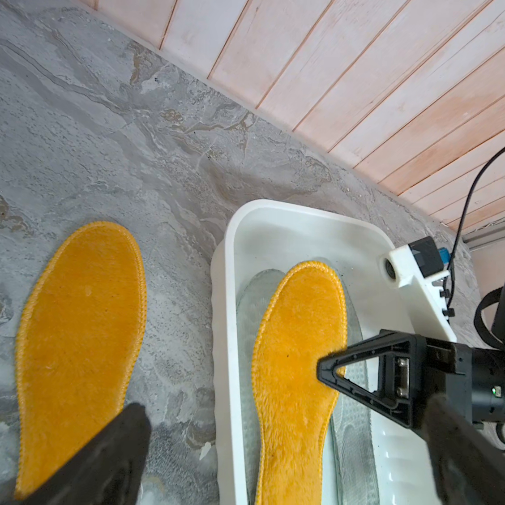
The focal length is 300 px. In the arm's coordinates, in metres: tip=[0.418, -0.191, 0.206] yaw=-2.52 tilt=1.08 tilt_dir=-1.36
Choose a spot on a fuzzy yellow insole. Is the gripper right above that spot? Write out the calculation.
Fuzzy yellow insole: at (84, 311)
Where the gripper would land: (141, 409)
Error right in the image ~ -0.055 m
Error up in the image ~ 0.061 m
Image right, in the arm's axes = (cos(yaw), sin(yaw)) = (cos(-2.52), sin(-2.52)) = (-0.813, -0.582)
Image up, in the arm's axes = (-sin(yaw), cos(yaw)) = (0.582, -0.813)
Move = error right * image right + error up * image up = -0.055 * (-0.813, -0.582) + 0.061 * (0.582, -0.813) = (0.080, -0.018) m
Goal = tip + move = (0.418, -0.191) + (0.080, -0.018) = (0.498, -0.209) m
Distance to move = sqrt(0.080**2 + (-0.018)**2) = 0.082 m
Lined up (within 0.02 m)? 0.082 >= 0.02, so no
